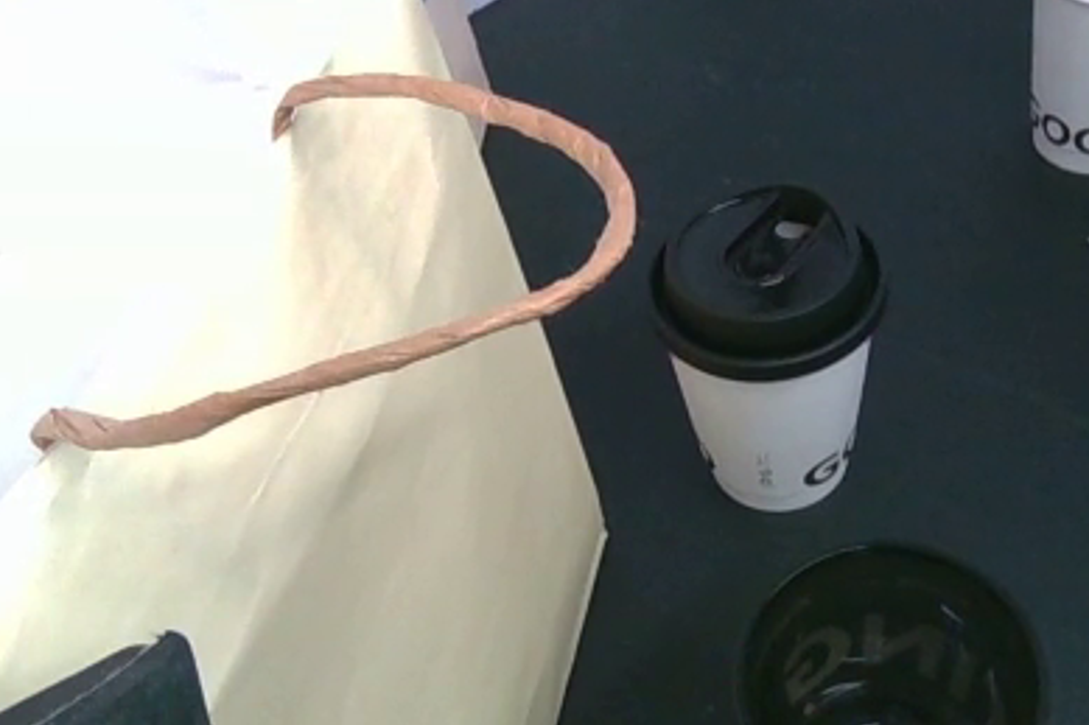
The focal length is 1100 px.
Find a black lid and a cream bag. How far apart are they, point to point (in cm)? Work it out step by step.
Black lid: at (771, 286), depth ≈ 38.2 cm
Cream bag: at (373, 552), depth ≈ 24.8 cm
Gap across the image ≈ 11.8 cm
Depth gap = 38.2 − 24.8 = 13.4 cm
Total distance = √(gap across the image² + depth gap²) = √(11.8² + 13.4²) = 17.9 cm
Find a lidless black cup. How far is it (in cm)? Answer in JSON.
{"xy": [888, 678], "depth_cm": 37.9}
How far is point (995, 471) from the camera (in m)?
0.46
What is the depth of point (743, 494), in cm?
45.4
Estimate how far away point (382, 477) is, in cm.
24.9
